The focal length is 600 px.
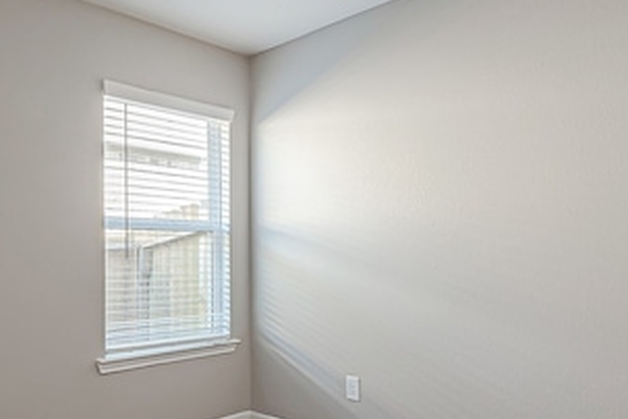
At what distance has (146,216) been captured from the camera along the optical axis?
3182 millimetres

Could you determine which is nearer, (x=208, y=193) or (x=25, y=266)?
(x=25, y=266)

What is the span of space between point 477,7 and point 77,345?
8.16ft

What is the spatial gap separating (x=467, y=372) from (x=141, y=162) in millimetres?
1954

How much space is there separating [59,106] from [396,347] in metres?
2.07

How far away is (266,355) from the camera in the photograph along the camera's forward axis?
3.68m

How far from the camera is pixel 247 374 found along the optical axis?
3.74m

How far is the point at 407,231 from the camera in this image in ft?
10.2

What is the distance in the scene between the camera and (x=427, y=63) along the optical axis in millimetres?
3087

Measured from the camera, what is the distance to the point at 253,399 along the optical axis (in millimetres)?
3734

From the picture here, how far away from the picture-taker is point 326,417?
11.0 feet

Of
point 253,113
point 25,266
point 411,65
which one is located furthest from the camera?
point 253,113

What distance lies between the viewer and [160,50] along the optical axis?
10.9ft

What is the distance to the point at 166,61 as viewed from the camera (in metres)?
3.34

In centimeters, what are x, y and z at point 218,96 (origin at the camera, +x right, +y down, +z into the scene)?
(-61, -69, 366)

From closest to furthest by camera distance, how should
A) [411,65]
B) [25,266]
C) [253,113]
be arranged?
[25,266] → [411,65] → [253,113]

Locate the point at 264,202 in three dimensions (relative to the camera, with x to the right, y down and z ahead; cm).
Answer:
(-34, -4, 374)

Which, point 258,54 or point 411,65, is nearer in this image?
point 411,65

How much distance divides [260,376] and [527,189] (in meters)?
1.93

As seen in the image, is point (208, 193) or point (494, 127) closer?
point (494, 127)

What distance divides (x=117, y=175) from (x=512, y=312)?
202cm

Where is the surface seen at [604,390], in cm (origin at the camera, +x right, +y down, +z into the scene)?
(111, 72, 252)

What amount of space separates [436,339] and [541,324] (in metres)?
0.49
